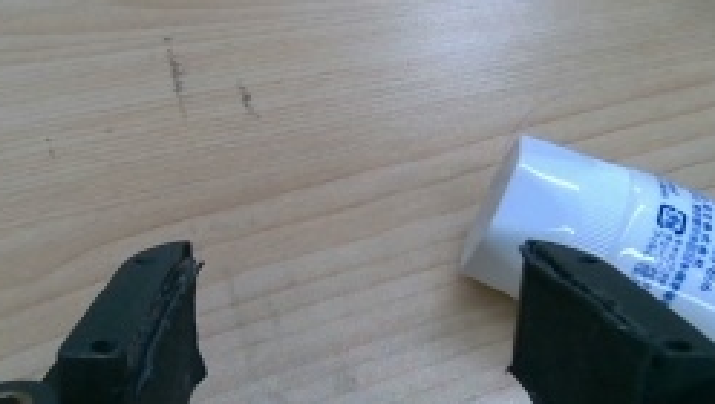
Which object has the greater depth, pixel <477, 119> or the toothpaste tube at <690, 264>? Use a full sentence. Of the pair pixel <477, 119> and the toothpaste tube at <690, 264>, the one farther out is pixel <477, 119>.
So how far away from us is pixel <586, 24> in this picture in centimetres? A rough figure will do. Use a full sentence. The image puts pixel <586, 24> at a depth of 24 centimeters.
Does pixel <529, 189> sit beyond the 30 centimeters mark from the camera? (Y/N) N
